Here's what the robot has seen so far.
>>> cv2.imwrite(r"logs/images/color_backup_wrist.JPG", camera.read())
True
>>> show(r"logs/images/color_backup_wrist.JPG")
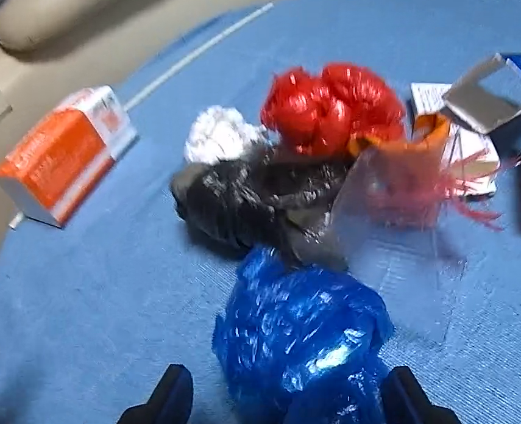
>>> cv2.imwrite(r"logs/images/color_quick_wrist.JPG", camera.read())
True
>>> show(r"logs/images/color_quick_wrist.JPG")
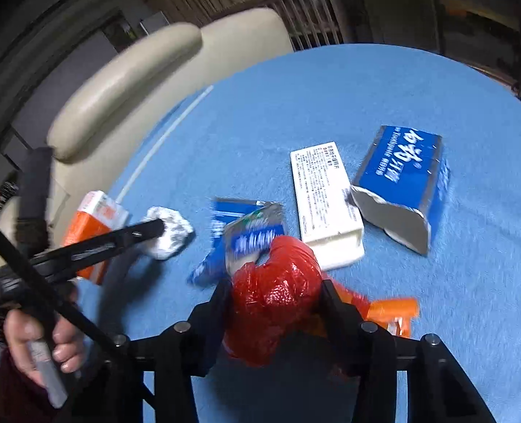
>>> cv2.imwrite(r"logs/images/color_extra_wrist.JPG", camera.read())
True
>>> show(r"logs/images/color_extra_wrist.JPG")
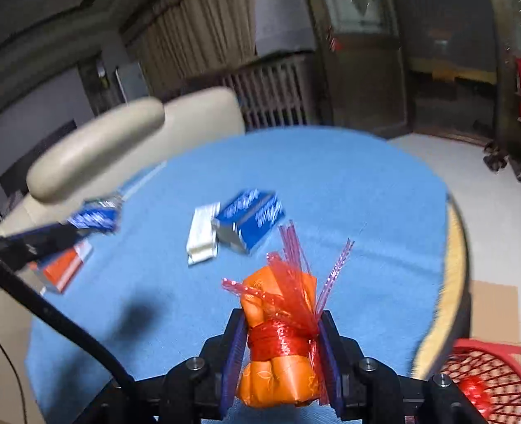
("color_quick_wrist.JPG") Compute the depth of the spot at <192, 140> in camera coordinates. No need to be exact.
The depth is 32 centimeters.
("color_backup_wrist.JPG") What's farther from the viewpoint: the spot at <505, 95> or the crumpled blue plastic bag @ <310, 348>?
Farther: the spot at <505, 95>
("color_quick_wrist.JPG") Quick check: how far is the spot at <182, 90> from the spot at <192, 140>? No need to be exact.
Straight line: 37 centimeters.
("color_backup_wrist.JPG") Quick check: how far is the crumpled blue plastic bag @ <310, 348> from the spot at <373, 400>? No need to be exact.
They're about 3 centimeters apart.
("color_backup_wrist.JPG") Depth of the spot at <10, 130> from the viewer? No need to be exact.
The spot at <10, 130> sits about 52 centimeters away.
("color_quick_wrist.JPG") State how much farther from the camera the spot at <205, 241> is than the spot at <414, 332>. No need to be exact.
The spot at <205, 241> is 10 centimeters farther back.
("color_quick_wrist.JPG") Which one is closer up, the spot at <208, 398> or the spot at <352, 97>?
The spot at <208, 398> is in front.
